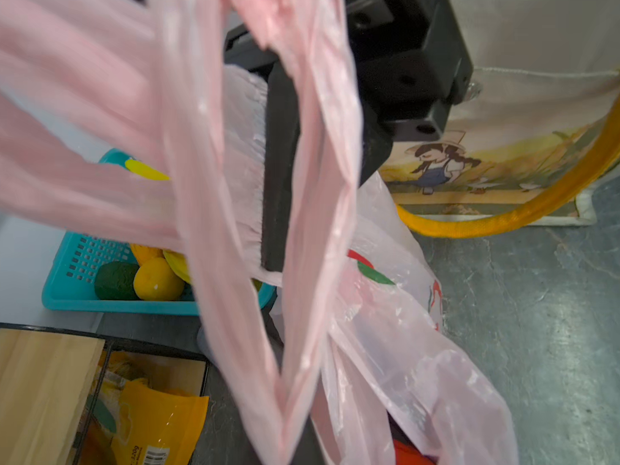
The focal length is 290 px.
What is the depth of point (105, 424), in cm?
30.0
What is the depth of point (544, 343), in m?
0.27
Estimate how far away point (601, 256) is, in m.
0.28
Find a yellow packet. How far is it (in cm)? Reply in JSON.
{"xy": [157, 435], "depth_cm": 27.8}
